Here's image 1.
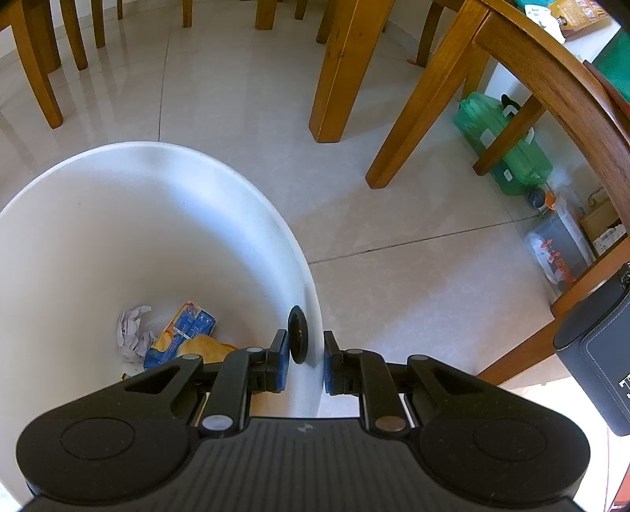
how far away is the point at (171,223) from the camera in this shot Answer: 172 millimetres.
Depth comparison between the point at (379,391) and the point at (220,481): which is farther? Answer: The point at (379,391).
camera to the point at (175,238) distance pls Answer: 181 millimetres.
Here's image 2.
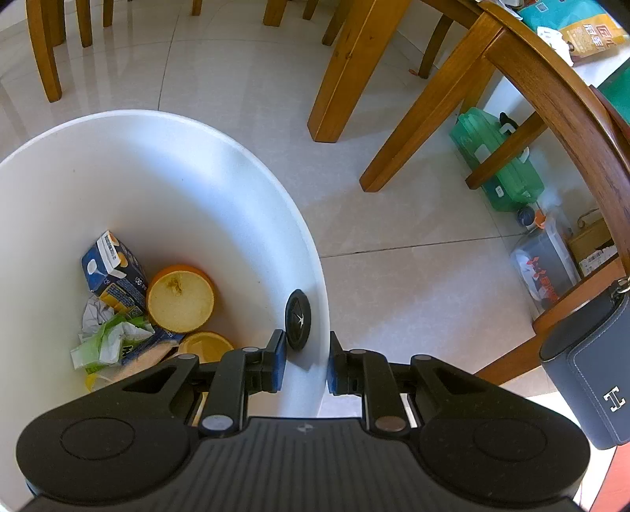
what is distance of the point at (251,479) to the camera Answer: 41 millimetres.
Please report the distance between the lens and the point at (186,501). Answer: 33 millimetres.
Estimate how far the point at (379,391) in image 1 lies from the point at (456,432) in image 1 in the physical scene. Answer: 24 millimetres.
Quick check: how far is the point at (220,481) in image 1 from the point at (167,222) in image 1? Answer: 172 millimetres.
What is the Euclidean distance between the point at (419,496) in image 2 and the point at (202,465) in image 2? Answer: 39 millimetres.
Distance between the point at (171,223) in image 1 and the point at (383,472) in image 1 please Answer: 182 millimetres.
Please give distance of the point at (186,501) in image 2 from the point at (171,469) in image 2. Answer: 8 millimetres.
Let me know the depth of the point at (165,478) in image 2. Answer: 36 millimetres.
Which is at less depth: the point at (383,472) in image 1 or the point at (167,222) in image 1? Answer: The point at (383,472) in image 1.
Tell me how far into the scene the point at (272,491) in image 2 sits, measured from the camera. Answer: 39 millimetres.
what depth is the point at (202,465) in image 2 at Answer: 42 millimetres.
